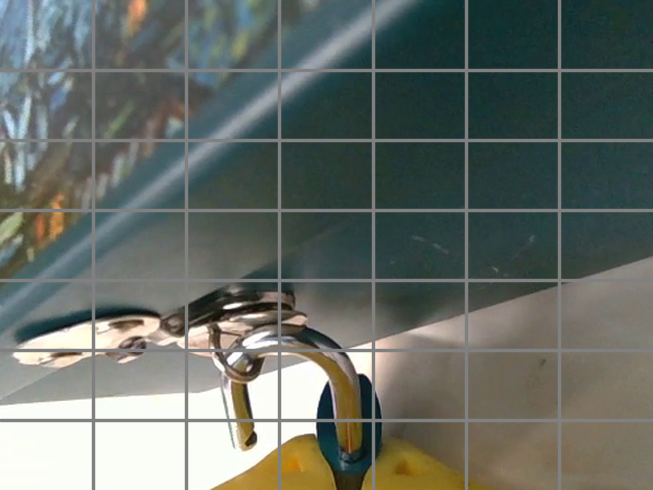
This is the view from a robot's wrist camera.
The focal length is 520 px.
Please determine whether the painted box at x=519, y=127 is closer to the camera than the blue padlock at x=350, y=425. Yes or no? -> yes
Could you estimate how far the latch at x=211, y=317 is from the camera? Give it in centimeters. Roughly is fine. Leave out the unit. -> 7
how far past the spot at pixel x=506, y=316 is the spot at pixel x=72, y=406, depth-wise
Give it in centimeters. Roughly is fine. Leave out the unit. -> 12
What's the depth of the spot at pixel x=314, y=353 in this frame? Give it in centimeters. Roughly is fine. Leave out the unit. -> 8
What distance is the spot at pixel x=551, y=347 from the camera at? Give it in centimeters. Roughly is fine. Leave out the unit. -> 9
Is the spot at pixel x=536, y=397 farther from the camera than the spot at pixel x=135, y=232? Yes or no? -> yes
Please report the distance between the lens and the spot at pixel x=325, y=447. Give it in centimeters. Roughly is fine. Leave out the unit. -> 8
